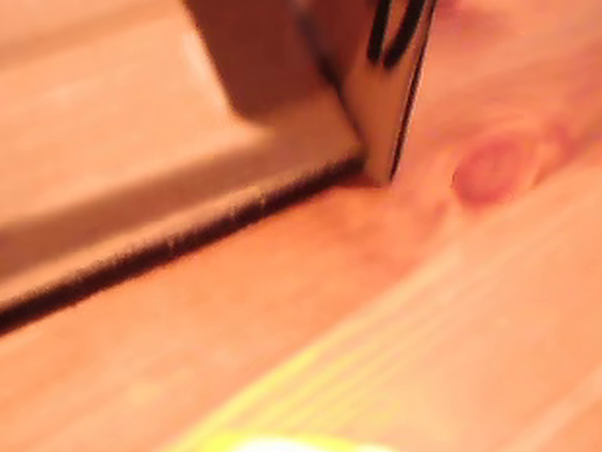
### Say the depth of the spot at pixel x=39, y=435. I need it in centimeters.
17.8

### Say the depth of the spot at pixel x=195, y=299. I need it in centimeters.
20.6

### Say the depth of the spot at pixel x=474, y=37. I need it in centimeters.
28.8

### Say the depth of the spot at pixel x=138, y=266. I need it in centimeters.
21.1

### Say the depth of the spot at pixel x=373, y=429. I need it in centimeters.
18.7

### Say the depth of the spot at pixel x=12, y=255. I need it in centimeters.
19.5

